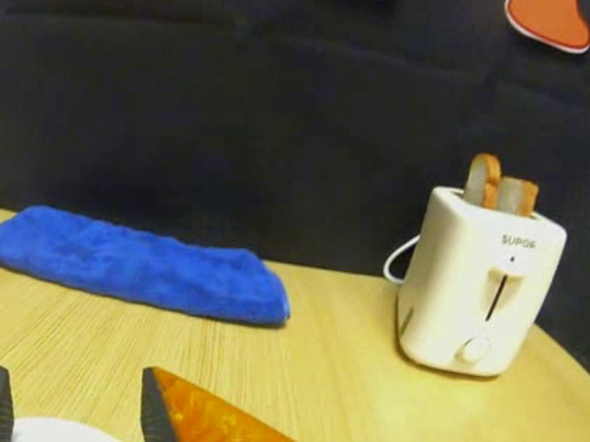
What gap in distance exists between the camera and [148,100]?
0.483 meters

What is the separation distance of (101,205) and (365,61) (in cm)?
38.3

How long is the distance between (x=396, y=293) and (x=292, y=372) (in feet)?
0.810

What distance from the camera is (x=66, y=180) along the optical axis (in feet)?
1.695

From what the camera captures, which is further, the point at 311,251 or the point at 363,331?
the point at 311,251

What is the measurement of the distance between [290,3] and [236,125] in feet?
0.558

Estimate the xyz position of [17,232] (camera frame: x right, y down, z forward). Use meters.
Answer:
(-0.311, 0.019, 0.438)

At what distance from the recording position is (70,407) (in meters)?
0.234

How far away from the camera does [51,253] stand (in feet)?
1.372

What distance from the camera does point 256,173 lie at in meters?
0.526

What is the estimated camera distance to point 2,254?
1.262 feet

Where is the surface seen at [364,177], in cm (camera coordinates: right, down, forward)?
(8.5, -5.4, 53.0)

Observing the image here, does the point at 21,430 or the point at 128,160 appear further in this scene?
the point at 128,160

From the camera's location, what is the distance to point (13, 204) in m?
0.525

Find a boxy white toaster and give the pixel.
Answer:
(475, 284)

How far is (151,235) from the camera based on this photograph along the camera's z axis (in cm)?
51.8

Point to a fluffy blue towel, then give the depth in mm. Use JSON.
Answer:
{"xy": [131, 267], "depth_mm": 438}

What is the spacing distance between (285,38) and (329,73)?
0.210ft

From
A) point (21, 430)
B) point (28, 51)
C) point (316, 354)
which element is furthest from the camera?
point (28, 51)
